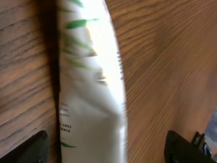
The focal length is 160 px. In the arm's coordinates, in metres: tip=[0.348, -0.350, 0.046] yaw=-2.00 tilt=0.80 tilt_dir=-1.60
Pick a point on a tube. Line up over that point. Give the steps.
Tube: pixel (106, 146)
Going straight down, the gripper lands at: (63, 117)
Gap right in the image: about 0.021 m
Gap up in the image: about -0.022 m
Image right, in the arm's axes = (cos(yaw), sin(yaw)) = (cos(-2.00), sin(-2.00)) = (-0.416, -0.909)
Image up, in the arm's axes = (-sin(yaw), cos(yaw)) = (0.909, -0.416)
Move = gap right * image right + gap up * image up = 0.021 * (-0.416, -0.909) + (-0.022) * (0.909, -0.416) = (-0.029, -0.010) m
Goal = tip + move = (0.348, -0.350) + (-0.029, -0.010) = (0.319, -0.360) m
Distance to move = sqrt((-0.029)^2 + (-0.010)^2) = 0.031 m
Lined up to begin with (within 0.02 m)? 0.031 >= 0.02, so no
